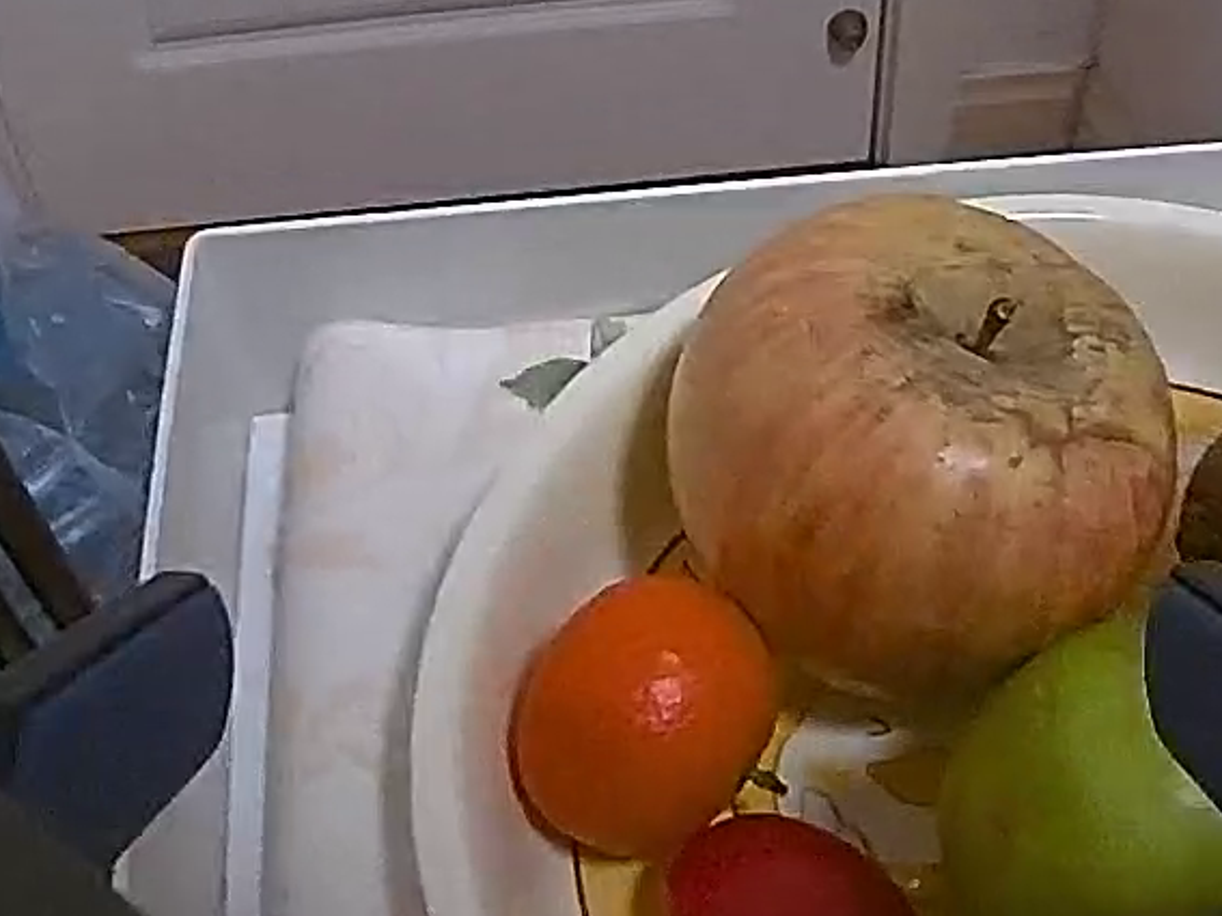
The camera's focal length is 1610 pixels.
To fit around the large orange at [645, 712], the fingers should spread 3.1 cm.
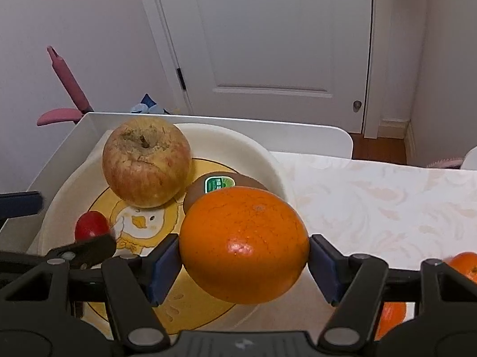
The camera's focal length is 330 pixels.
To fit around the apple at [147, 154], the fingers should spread 6.9 cm.
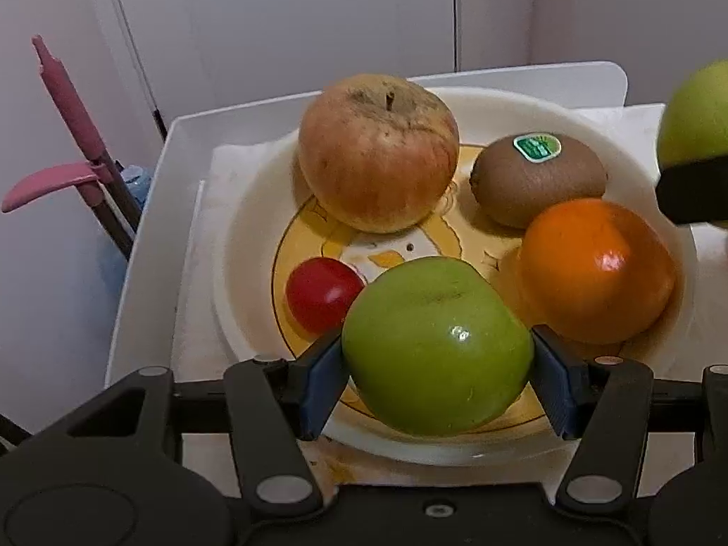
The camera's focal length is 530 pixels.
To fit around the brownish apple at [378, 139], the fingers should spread 6.7 cm.
